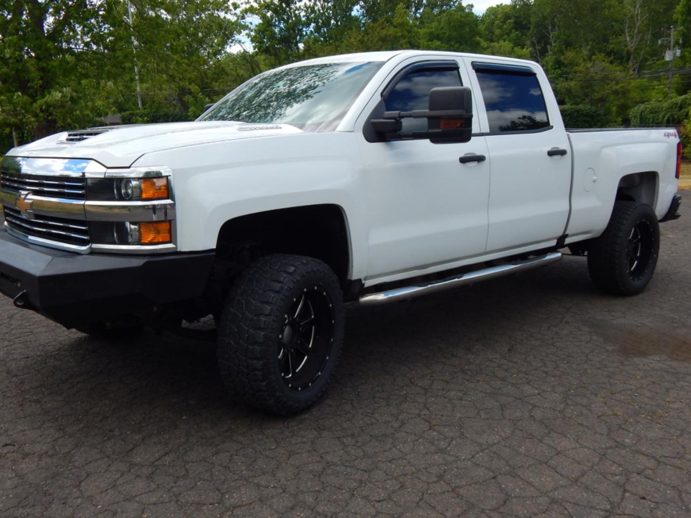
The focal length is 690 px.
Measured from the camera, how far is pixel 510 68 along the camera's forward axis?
5.22 m

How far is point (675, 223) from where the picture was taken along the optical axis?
426 inches

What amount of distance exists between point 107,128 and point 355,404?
213cm

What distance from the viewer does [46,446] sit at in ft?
11.1

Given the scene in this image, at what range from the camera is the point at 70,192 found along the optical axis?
332 centimetres

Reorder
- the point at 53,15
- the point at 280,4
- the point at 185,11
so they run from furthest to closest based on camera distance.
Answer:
the point at 280,4
the point at 185,11
the point at 53,15

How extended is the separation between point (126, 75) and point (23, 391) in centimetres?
1504

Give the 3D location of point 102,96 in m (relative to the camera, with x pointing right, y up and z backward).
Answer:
(-5.76, 3.85, -16.20)

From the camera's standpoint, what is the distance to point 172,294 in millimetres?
3202

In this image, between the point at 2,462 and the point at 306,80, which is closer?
the point at 2,462

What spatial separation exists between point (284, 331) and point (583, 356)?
87.0 inches

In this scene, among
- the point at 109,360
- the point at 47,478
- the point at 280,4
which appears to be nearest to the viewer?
the point at 47,478

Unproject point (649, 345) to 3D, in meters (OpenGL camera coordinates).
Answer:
(2.14, -0.61, -4.87)

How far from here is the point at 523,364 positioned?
4.52m

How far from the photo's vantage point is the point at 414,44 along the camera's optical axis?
164 ft

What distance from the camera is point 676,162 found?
6533 mm

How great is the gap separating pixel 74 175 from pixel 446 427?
2241mm

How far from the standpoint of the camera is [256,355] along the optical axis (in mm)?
3390

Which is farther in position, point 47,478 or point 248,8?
point 248,8

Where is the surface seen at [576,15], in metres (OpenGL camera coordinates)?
(22.81, 24.07, -68.52)

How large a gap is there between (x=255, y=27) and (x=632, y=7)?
4164 centimetres

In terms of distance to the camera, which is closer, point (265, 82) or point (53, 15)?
point (265, 82)

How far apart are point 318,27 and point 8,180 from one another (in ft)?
188
